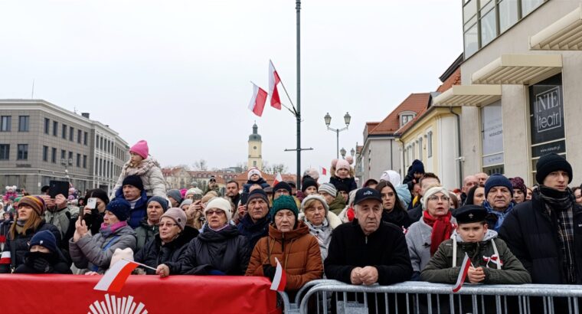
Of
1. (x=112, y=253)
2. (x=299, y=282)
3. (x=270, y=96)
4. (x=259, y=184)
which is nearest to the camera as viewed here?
(x=299, y=282)

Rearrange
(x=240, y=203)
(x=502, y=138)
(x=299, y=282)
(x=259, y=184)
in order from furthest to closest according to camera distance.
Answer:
(x=502, y=138) > (x=259, y=184) > (x=240, y=203) > (x=299, y=282)

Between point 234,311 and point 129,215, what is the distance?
2598mm

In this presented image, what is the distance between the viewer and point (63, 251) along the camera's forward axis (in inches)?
197

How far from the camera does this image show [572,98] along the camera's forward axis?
11750 mm

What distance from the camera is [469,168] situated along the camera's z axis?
20.0 m

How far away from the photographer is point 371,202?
3.75 meters

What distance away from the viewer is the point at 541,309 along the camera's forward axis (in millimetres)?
3123

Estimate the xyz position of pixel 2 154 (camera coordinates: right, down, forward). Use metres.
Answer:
(-43.32, -0.40, 64.06)

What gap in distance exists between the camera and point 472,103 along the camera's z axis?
716 inches

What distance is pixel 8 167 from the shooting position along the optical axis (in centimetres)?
6347

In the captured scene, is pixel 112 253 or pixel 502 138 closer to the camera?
pixel 112 253

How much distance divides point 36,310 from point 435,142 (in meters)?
23.0

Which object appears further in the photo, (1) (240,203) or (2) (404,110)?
(2) (404,110)

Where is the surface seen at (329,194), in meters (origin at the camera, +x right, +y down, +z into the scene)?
(0.61, 0.60, 6.75)

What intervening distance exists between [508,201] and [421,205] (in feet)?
4.22

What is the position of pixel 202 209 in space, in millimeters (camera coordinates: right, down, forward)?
(-1335, 792, 6434)

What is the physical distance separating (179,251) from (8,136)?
7226 centimetres

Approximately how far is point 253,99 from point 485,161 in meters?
10.9

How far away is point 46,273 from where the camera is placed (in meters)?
4.03

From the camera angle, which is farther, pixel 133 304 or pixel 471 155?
pixel 471 155

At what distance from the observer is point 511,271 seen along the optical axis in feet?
10.6

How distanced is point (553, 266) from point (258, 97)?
10577mm
